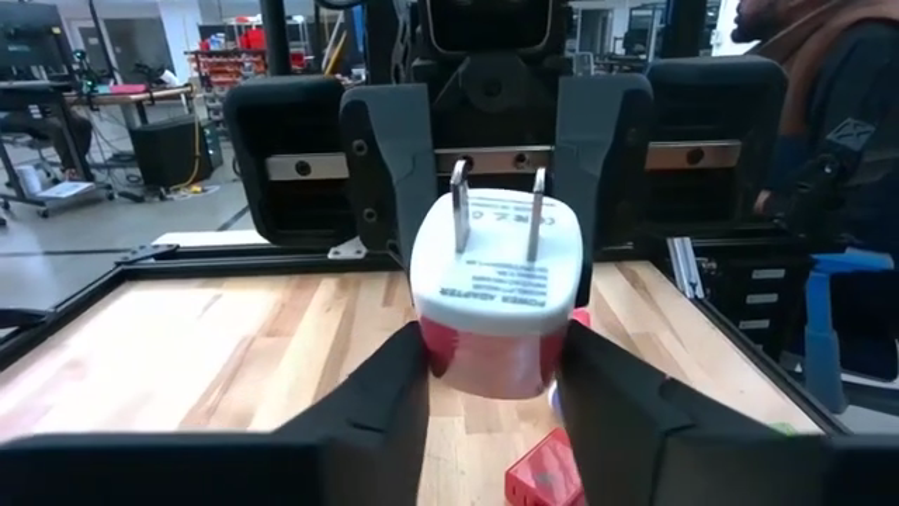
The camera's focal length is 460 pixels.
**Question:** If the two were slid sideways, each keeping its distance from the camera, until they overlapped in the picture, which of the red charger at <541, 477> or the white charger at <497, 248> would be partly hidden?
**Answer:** The red charger.

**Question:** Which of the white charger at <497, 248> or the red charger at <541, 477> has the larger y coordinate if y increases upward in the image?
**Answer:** The white charger.

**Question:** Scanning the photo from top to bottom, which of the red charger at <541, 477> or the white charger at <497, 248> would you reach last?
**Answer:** The red charger.

